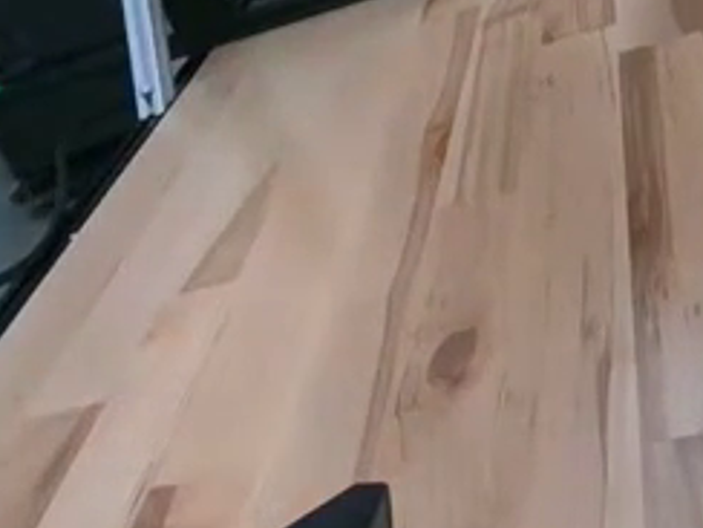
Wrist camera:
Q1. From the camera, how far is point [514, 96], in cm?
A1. Roughly 49 cm from the viewpoint.

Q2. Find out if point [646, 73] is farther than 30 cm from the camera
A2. yes

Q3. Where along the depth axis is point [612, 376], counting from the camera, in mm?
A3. Around 290 mm.

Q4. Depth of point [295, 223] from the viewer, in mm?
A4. Looks like 472 mm.

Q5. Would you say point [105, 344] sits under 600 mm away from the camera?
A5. yes

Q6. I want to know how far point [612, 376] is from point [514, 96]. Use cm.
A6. Somewhere around 24 cm.

